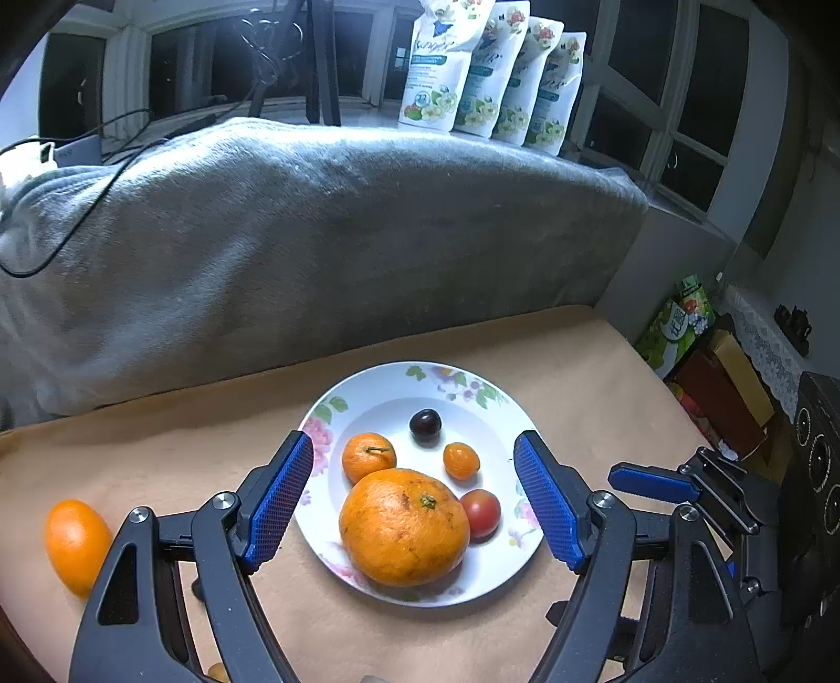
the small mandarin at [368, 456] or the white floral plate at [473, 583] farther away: small mandarin
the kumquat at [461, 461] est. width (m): 0.026
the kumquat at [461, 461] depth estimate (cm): 21.3
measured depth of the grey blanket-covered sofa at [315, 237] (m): 0.185
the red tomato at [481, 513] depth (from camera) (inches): 7.1
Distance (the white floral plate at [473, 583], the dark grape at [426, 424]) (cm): 11.8
